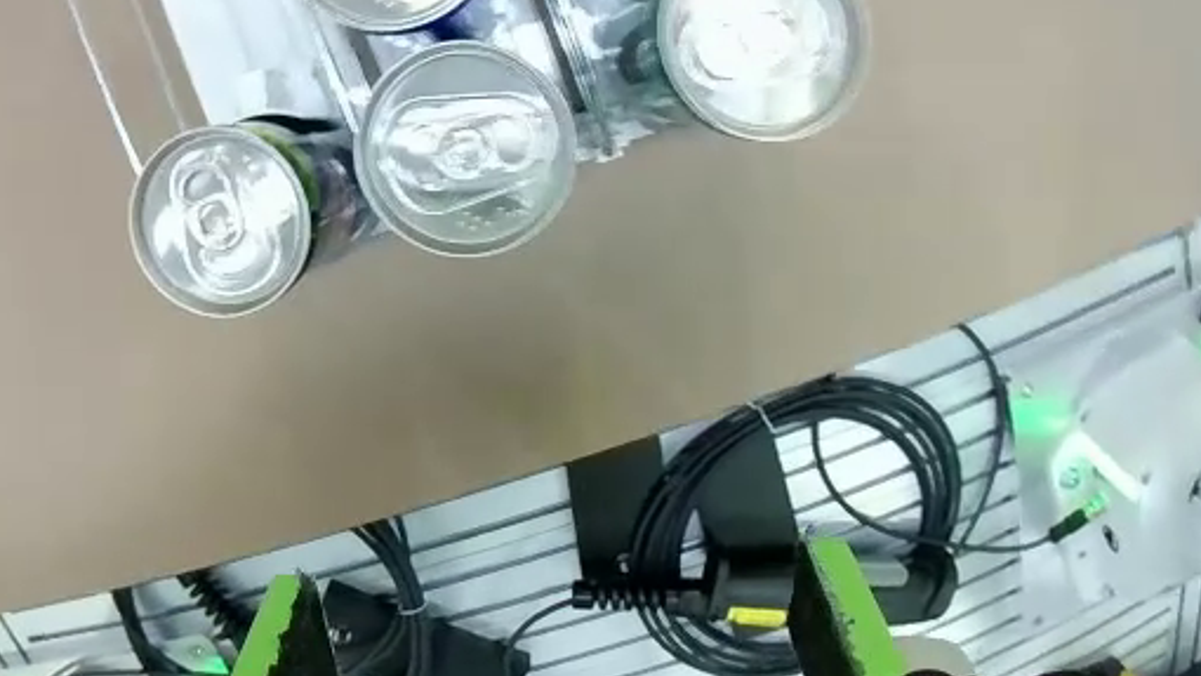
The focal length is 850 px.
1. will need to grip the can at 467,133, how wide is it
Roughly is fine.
5 centimeters
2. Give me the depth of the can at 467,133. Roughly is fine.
19 centimeters
